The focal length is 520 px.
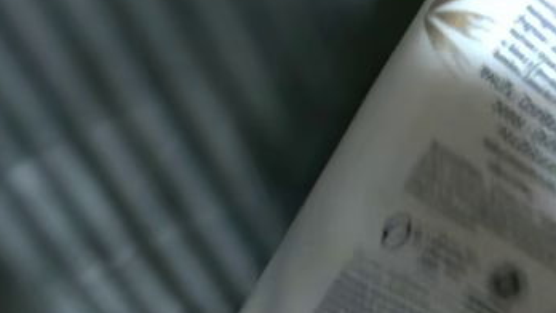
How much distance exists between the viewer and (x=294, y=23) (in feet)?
0.410

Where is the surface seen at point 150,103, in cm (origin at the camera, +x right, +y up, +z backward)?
(-3.1, 1.3, -13.7)

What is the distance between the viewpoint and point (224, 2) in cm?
12.7

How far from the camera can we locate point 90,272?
0.152m

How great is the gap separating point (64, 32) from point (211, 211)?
5.6cm

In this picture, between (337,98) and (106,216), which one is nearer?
(337,98)

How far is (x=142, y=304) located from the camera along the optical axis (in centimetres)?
15.2

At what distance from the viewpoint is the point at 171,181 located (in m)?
0.141

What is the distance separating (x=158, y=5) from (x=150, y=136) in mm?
32

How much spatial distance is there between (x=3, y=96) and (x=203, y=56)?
0.053 m

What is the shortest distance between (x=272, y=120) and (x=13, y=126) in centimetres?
6.7

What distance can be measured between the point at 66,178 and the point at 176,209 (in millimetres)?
30

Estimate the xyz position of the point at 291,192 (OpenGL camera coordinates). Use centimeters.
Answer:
(0.4, -0.9, -13.4)

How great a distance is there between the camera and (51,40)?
0.448 feet

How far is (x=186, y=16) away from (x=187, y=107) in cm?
2.2

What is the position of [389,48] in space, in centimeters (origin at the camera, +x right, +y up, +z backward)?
(2.6, 2.5, -12.1)

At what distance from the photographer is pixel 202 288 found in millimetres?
147

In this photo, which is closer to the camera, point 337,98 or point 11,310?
point 337,98

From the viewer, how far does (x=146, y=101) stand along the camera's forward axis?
137 millimetres

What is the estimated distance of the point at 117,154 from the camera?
14.2cm
